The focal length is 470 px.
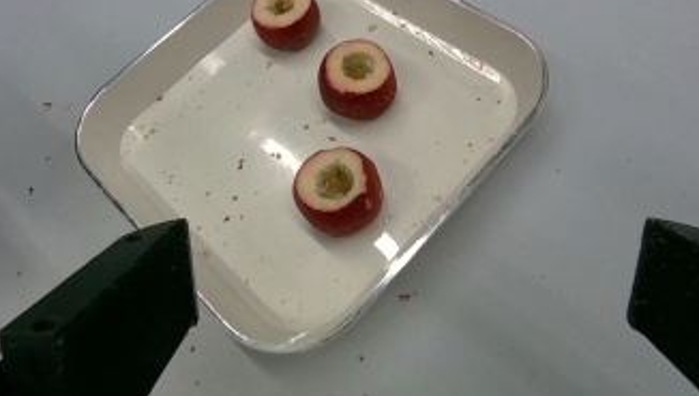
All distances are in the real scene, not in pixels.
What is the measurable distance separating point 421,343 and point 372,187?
54 mm

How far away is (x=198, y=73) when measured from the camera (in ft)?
0.721

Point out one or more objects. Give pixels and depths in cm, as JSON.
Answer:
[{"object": "tray", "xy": [524, 65], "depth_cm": 17.5}]

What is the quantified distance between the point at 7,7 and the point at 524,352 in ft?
1.066

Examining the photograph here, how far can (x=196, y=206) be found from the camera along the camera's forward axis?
18.8 centimetres

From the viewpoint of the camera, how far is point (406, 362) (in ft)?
0.495

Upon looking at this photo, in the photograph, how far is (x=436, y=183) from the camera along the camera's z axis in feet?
0.566

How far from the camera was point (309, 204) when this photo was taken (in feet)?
0.512

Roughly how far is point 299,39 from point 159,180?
0.276 feet

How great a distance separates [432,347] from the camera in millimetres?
151

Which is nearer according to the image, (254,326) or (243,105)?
(254,326)

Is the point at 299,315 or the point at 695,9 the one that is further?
the point at 695,9

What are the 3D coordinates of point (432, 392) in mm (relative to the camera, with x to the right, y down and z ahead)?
(26, 62, 146)

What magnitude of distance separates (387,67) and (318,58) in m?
0.045

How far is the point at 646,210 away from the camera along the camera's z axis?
15.7 cm

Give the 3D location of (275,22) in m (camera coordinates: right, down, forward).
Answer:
(-0.031, -0.074, 0.198)

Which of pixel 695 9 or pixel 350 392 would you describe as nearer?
pixel 350 392

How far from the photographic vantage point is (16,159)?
222 millimetres
